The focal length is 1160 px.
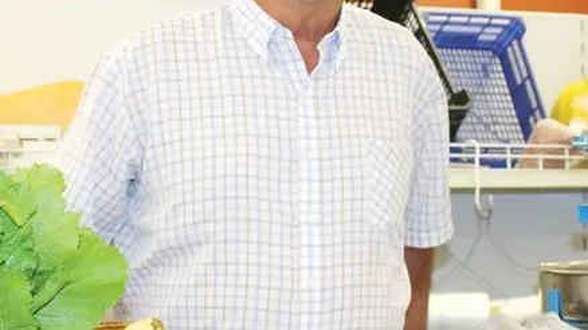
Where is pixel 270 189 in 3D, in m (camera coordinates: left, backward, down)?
(0.04, -1.88, 0.04)

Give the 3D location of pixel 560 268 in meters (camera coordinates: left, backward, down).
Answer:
(-0.51, -2.28, 0.20)

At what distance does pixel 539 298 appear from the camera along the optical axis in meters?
2.64

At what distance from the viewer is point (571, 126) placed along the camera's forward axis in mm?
3308

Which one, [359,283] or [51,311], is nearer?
[51,311]

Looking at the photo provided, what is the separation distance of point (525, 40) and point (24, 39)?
1558mm

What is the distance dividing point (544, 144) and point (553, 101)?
655mm

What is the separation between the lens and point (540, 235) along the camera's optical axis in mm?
3712

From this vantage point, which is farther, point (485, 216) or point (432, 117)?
point (485, 216)

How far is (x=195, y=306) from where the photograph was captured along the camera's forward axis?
185 cm

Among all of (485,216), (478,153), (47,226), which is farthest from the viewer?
(485,216)

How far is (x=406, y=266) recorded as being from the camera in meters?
2.19

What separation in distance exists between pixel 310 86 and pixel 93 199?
41 centimetres

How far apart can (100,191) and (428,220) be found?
672 millimetres

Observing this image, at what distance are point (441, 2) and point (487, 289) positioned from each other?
713cm

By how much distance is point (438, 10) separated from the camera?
11.2 feet

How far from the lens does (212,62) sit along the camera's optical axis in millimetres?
1922

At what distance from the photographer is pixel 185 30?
1.94 metres

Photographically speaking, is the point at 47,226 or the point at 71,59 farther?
the point at 71,59

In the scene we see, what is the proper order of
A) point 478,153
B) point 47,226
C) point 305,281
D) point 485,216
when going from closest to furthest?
point 47,226 → point 305,281 → point 478,153 → point 485,216

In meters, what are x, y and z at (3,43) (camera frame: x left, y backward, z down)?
(0.77, -3.03, -0.32)

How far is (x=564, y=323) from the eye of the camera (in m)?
2.11

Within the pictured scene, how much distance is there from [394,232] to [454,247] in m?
1.61
